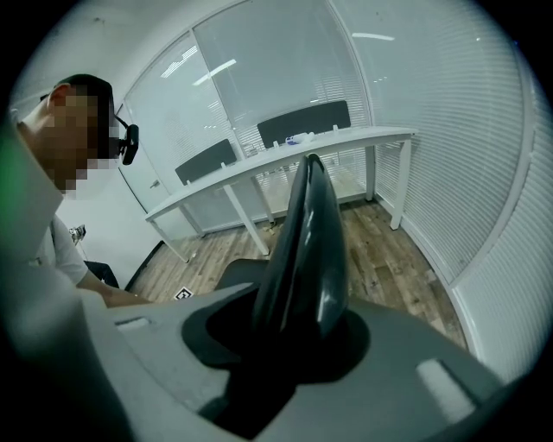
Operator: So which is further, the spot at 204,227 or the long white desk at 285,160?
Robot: spot at 204,227
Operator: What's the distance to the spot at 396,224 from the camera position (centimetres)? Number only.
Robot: 83
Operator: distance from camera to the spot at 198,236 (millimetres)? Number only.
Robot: 1881
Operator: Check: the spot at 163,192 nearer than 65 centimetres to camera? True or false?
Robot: false
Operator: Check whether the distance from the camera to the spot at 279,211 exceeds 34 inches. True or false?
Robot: true
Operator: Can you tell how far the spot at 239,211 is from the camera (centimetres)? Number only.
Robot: 89
